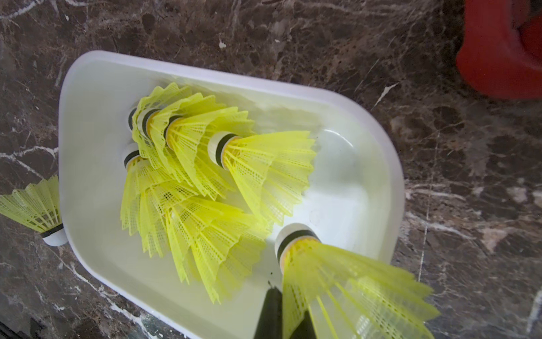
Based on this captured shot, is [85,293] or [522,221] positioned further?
[85,293]

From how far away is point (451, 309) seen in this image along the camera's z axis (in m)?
0.149

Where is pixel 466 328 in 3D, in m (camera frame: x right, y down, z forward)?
(0.137, 0.103, 0.147)

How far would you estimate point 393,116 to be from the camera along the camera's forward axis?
0.149 m

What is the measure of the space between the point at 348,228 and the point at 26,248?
0.490 meters

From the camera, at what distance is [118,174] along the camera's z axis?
221 mm

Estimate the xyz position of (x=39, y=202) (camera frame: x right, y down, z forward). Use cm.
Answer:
(-27.3, 3.7, 28.3)

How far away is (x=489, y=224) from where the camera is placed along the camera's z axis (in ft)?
0.442

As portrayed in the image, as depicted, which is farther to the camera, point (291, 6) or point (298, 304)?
point (291, 6)

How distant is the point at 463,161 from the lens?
0.447 feet

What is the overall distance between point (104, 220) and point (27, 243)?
10.95 inches

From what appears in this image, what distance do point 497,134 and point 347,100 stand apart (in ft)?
0.354

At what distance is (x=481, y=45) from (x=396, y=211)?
8.9 cm

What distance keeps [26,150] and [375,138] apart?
45.5 centimetres

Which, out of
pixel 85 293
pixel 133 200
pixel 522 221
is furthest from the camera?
pixel 85 293

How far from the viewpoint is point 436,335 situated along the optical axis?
0.508 feet

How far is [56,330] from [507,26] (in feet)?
1.972

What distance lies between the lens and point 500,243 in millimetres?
134

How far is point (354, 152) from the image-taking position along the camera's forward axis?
159 millimetres

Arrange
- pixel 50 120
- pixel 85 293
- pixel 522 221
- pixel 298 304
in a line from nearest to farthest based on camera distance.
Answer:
pixel 298 304 → pixel 522 221 → pixel 50 120 → pixel 85 293

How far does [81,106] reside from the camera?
0.186 meters

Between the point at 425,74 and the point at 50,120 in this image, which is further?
the point at 50,120

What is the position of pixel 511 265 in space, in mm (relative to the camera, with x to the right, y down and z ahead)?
(154, 57, 133)
